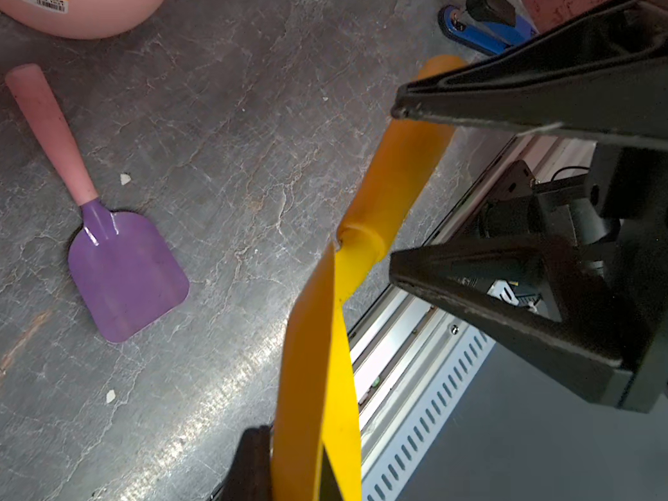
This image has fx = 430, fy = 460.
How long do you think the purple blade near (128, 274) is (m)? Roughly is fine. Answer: 0.10 meters
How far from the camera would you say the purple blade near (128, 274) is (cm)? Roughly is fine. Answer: 34 centimeters
